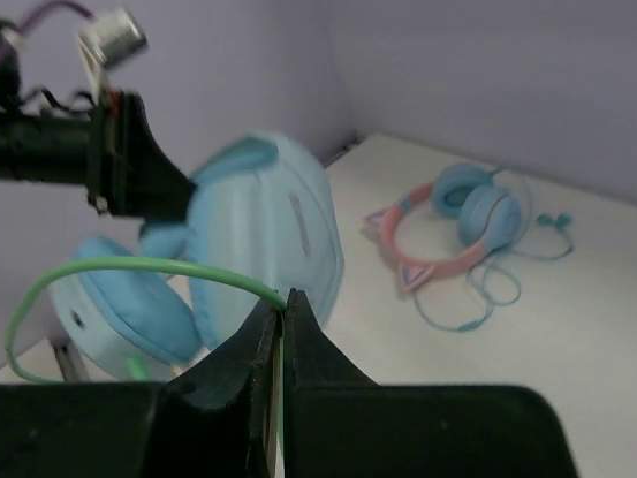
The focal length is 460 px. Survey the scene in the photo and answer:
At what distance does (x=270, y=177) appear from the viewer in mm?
260

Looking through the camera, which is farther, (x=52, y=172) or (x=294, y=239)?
(x=52, y=172)

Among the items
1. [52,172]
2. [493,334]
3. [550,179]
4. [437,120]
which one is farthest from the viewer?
[437,120]

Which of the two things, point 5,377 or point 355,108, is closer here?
point 5,377

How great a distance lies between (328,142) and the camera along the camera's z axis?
38.87 inches

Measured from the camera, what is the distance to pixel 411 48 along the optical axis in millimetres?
753

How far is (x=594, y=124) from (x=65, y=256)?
800mm

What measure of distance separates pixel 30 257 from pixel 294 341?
0.74 meters

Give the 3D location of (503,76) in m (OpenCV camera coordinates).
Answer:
(0.262, -0.230, 0.651)

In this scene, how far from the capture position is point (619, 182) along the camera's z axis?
2.010 ft

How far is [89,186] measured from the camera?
1.107ft

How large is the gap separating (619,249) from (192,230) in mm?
540

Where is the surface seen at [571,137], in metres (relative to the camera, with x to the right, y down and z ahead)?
(0.344, -0.138, 0.627)

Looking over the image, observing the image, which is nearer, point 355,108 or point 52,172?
point 52,172

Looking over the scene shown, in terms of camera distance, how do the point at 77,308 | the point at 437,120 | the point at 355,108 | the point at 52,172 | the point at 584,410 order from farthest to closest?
the point at 355,108 > the point at 437,120 > the point at 584,410 > the point at 52,172 > the point at 77,308

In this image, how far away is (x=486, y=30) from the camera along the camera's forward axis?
62.9cm

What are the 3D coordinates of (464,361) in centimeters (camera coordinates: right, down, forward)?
(16.3, 13.7, 51.3)

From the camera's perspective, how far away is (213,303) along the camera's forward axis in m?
0.23

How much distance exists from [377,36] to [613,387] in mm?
634

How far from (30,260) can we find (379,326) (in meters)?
0.55

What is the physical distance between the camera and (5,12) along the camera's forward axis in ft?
1.89

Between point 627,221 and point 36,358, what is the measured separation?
2.919 feet

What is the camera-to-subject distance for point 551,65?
589 mm
